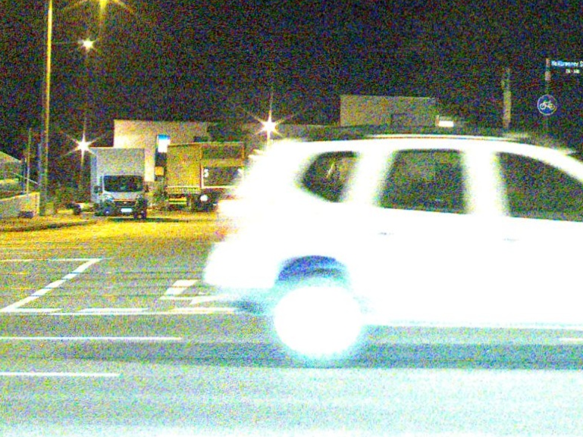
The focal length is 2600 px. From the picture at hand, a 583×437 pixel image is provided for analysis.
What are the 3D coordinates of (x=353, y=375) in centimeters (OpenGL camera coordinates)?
(42, -105, -1750)

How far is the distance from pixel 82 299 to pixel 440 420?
12.3m

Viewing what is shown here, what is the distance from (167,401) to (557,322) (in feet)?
10.7

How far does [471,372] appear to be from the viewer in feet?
58.6

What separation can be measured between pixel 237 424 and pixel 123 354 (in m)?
5.00

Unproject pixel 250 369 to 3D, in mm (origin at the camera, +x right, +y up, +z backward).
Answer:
(-282, -1028, -17942)

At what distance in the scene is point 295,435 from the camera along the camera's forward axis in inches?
555

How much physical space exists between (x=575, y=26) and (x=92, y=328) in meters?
37.6

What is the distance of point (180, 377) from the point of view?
56.8 ft

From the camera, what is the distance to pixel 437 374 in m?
17.5

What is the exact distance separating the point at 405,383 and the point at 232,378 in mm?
1217

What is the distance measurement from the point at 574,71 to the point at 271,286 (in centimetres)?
3771

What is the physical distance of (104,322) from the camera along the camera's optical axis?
2282cm

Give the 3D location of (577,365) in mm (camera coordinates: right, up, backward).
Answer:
(2010, -1030, -18253)

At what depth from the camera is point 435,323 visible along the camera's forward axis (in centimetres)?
1779

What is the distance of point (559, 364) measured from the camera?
721 inches

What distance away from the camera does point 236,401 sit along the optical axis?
51.9 feet

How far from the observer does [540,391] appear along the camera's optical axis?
1652 centimetres
